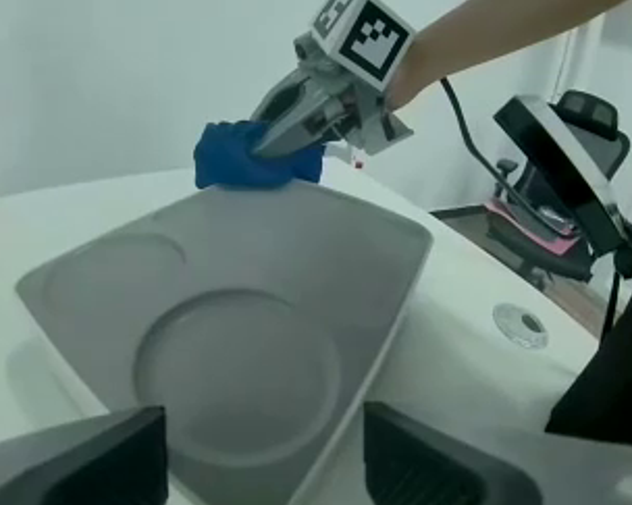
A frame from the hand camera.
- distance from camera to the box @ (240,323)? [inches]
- approximately 6.0 in
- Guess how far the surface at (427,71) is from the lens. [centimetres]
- approximately 27.9 cm
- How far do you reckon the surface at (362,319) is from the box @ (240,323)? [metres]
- approximately 0.066 m
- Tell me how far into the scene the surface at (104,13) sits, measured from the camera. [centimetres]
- approximately 67.0 cm
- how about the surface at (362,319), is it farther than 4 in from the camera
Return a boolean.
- true
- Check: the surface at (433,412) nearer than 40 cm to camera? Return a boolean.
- true
